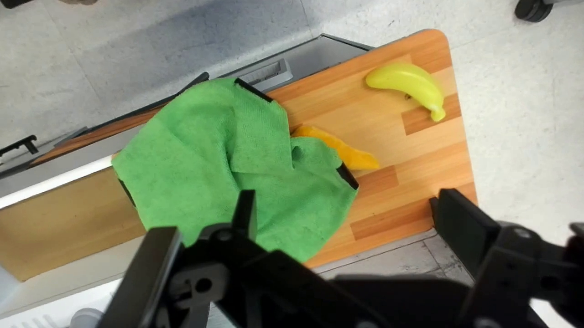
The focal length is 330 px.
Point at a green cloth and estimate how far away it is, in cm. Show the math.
Pixel: (196, 160)
Edges: (150, 119), (321, 248)
Span in pixels = √((321 - 150)² + (248 - 119)²) = 214 px
Physical span ≈ 27.5 cm
Distance from the camera = focal length · physical span / span in pixels = 330 · 27.5 / 214 = 42.4 cm
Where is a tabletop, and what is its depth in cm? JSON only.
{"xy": [406, 146], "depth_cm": 40.6}
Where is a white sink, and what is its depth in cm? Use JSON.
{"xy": [87, 273], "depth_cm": 52.0}
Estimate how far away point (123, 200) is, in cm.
52.1
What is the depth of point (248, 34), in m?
0.890
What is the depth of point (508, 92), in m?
0.954
